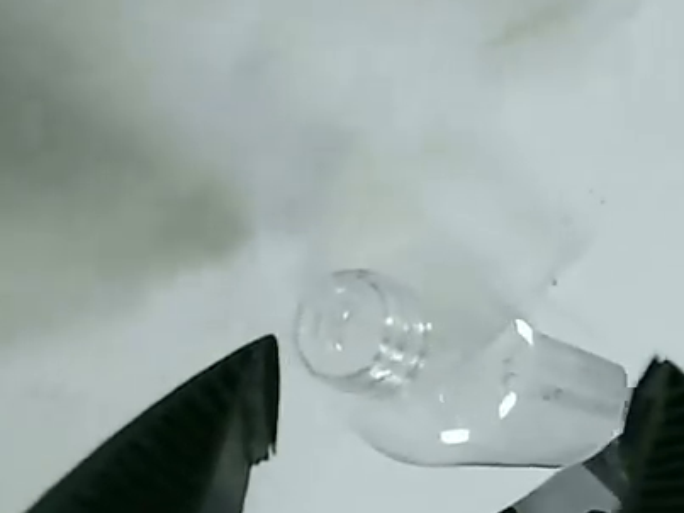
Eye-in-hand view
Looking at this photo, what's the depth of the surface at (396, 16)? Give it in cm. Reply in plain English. The camera is 12.1 centimetres from the surface at (396, 16).
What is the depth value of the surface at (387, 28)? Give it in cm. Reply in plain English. Somewhere near 12.2 centimetres.
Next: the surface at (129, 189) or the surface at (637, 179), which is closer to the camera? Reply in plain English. Looks like the surface at (129, 189).
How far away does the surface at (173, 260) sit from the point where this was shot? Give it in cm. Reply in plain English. Maybe 13.6 centimetres.
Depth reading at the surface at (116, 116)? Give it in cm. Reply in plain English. I'd say 10.8 centimetres.
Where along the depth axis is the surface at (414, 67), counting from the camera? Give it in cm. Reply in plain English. The depth is 13.2 centimetres.
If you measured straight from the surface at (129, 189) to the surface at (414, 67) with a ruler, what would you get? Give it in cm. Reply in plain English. The distance is about 5.2 centimetres.
